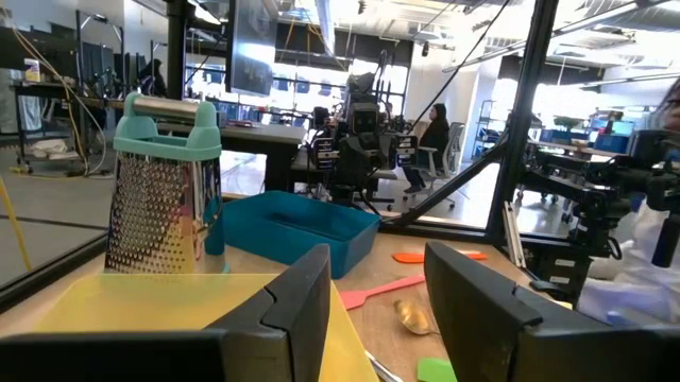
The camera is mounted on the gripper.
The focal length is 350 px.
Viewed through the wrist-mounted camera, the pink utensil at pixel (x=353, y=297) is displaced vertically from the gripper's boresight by 9.8 inches down.
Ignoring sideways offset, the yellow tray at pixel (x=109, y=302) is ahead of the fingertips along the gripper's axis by 7.5 inches.
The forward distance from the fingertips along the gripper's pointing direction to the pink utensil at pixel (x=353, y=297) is 12.3 inches.
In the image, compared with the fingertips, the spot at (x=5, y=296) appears lower.
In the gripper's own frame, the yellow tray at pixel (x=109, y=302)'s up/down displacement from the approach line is 6.6 inches down.
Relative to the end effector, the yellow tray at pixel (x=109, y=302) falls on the left.
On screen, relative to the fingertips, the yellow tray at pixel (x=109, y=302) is lower.
